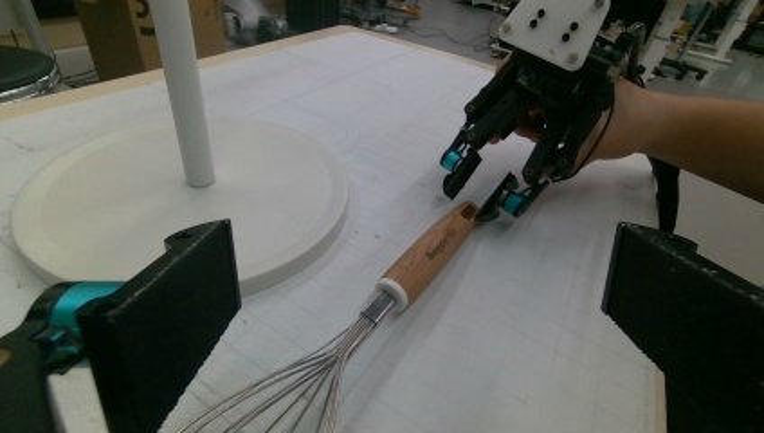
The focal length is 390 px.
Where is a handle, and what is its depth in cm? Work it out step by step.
Pixel: (409, 275)
Endpoints: (418, 239), (443, 265)
Apparent span = √((443 - 418)² + (265 - 239)²) = 36 px
Physical span ≈ 2.2 cm
Depth = focal length · physical span / apparent span = 390 · 2.2 / 36 = 23.8 cm
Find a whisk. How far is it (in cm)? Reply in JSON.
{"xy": [285, 392], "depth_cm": 17.7}
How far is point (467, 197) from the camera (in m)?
0.329
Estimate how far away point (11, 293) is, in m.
0.197
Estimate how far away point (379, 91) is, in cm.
49.4
